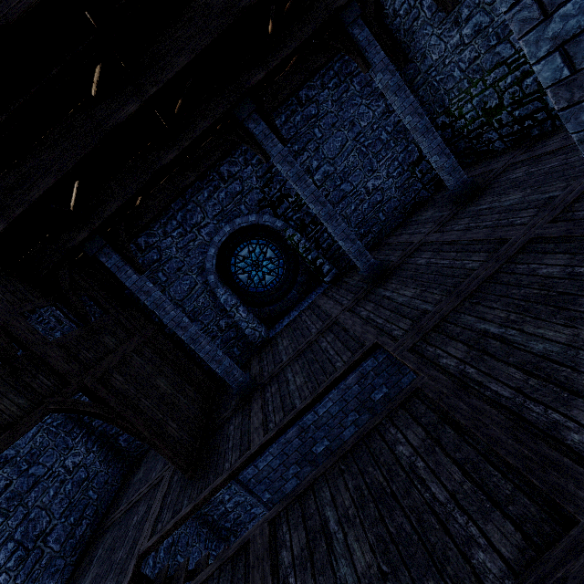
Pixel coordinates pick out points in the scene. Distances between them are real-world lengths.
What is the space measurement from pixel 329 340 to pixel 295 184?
3.90 m

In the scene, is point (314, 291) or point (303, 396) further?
point (314, 291)

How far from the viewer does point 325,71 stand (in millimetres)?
9453

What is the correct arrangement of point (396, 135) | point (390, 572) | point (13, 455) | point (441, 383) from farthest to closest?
point (396, 135) > point (13, 455) > point (441, 383) > point (390, 572)

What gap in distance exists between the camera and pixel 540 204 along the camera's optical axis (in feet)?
17.1

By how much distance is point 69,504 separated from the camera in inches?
313

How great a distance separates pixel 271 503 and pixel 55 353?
497 cm

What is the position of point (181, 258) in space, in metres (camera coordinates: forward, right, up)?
(9.70, -3.68, 1.11)

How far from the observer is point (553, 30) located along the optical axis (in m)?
1.44

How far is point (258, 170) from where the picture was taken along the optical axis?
379 inches

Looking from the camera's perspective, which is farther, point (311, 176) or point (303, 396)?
point (311, 176)

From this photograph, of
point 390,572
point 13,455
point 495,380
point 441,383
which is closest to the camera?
point 390,572

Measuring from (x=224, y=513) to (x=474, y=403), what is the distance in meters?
11.9

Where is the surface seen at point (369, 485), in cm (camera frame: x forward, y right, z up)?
(329, 87, -219)

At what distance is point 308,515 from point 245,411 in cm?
386

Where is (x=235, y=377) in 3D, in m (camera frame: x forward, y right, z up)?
(7.66, -1.47, -2.24)

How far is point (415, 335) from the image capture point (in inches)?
188

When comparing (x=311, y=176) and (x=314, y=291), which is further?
(x=314, y=291)

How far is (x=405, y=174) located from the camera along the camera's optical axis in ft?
33.8

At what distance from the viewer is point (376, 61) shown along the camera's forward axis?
275 inches

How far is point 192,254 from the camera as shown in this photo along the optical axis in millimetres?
9734

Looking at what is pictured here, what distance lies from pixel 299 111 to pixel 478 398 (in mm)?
9645

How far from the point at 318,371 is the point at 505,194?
5.69m
